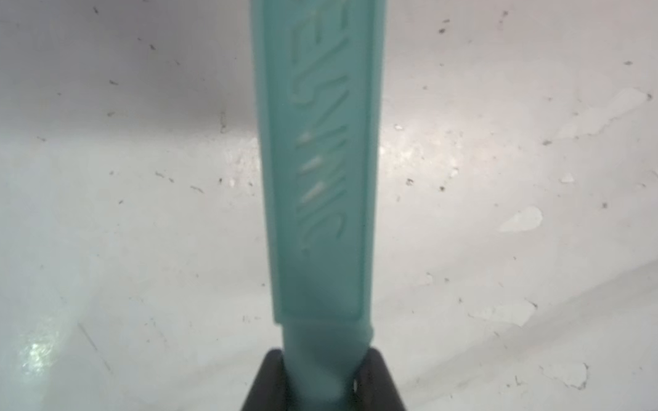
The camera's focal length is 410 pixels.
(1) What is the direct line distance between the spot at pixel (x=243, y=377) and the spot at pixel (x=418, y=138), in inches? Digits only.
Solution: 5.0
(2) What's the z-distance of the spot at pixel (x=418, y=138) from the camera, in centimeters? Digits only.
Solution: 14.7
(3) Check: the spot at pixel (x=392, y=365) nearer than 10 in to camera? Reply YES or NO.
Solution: YES.
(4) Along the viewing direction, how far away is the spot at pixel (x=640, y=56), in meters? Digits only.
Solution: 0.140
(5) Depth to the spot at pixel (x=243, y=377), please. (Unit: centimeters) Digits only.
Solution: 19.8
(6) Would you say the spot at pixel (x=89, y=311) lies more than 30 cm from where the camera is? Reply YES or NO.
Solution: NO.
